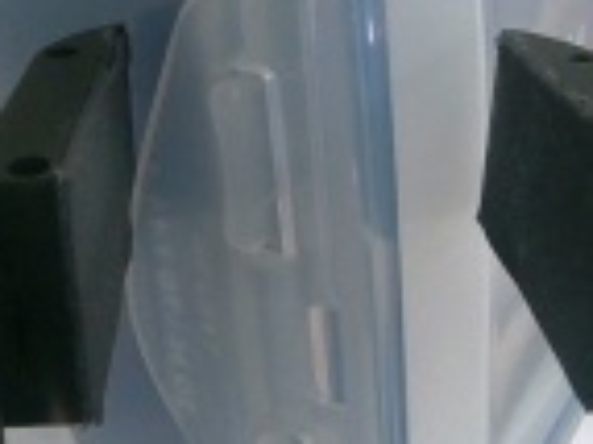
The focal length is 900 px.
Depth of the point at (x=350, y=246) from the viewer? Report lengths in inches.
4.0

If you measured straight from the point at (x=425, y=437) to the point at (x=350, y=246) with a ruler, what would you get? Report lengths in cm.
4.5

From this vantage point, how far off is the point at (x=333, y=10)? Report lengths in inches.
3.6

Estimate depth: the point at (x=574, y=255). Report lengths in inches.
3.6

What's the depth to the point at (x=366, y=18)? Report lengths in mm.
93

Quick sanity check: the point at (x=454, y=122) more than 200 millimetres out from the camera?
No.

